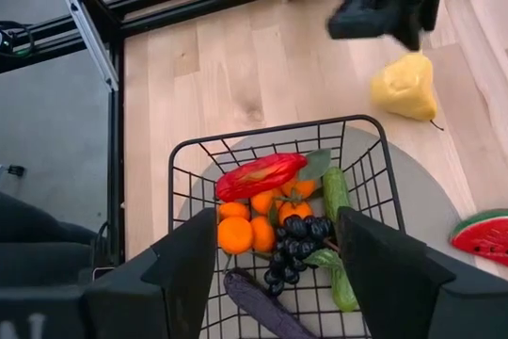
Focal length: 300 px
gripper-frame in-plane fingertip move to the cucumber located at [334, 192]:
101 mm right; 102 mm down
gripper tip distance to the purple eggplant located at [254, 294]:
292 mm
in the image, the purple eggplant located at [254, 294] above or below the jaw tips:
below
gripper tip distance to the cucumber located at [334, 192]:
283 mm
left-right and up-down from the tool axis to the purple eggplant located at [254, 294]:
2 mm right; 218 mm down
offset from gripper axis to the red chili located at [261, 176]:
9 mm right; 77 mm down
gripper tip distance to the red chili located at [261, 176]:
246 mm
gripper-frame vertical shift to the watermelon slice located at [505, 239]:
134 mm down
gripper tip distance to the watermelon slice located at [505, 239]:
364 mm
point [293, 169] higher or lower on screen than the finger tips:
higher
